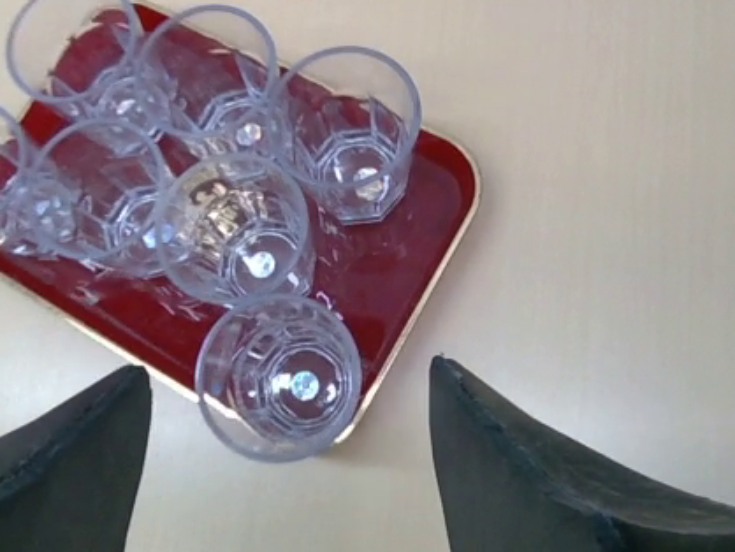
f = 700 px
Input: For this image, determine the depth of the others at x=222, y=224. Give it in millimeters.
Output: Roughly 347mm.
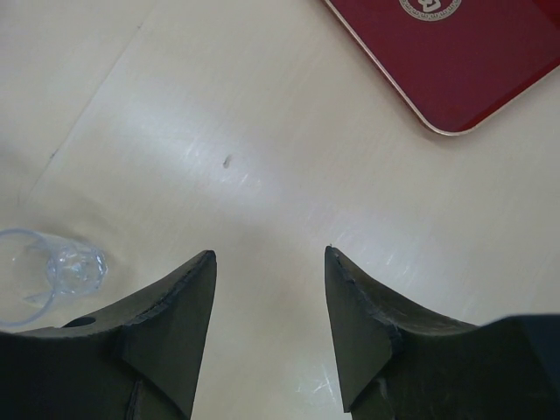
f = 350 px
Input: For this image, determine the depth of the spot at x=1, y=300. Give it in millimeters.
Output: Roughly 297mm.
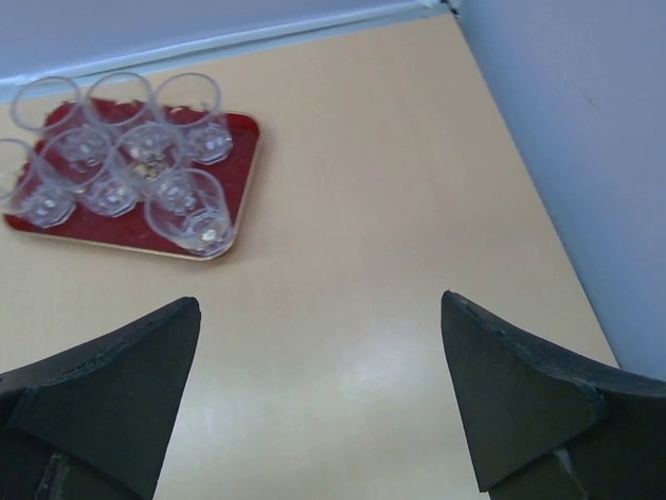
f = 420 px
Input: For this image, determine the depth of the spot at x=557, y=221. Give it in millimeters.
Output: Roughly 425mm.
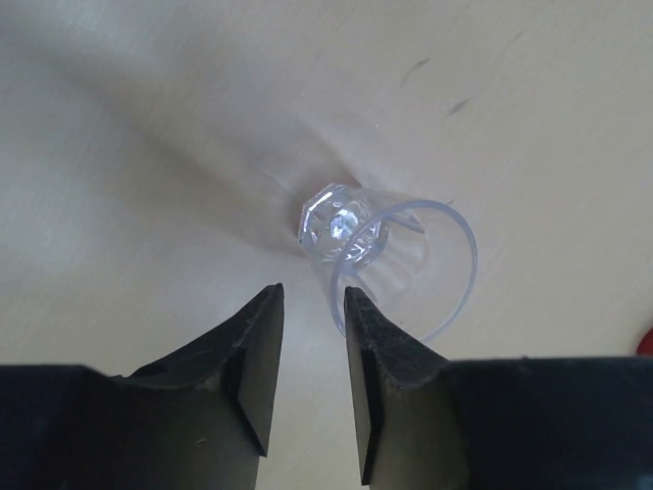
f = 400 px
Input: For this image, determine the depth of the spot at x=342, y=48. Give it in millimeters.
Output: Roughly 181mm.
